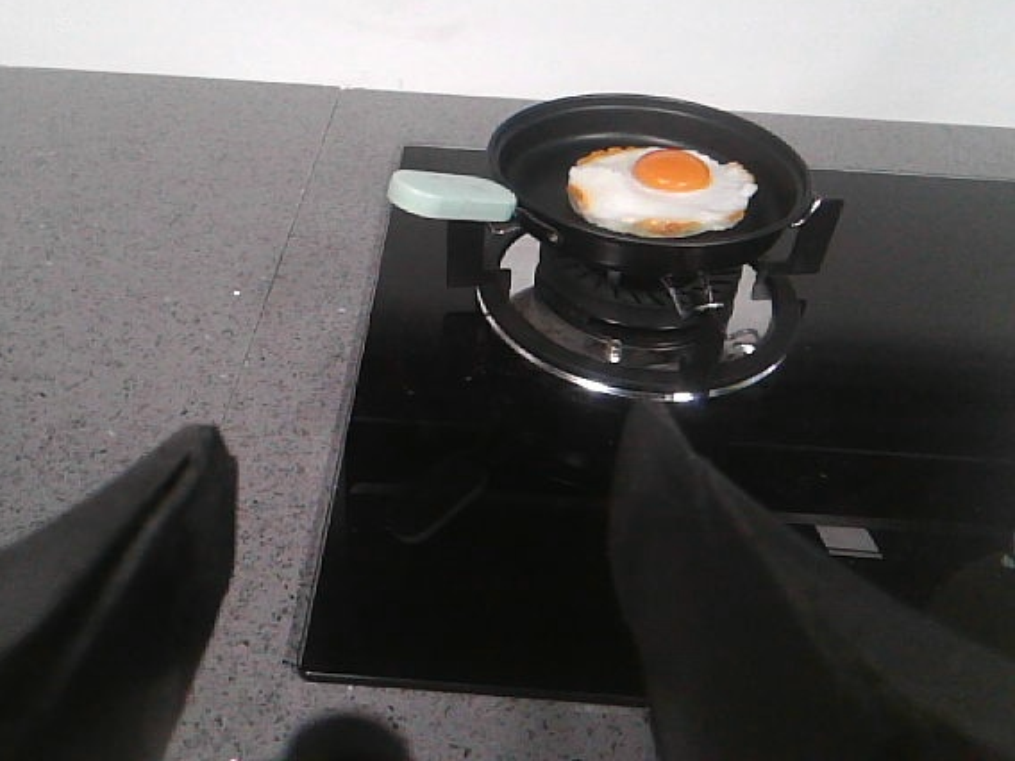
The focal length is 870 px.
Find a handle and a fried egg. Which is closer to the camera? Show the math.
Handle: pixel (426, 193), depth ≈ 36.2 cm
Fried egg: pixel (631, 190), depth ≈ 45.6 cm
Depths: 36.2 < 45.6
Answer: handle
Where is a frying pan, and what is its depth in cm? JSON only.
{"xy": [536, 145], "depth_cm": 50.2}
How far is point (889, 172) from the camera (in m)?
0.642
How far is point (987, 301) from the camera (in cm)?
51.1
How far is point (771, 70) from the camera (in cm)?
70.0
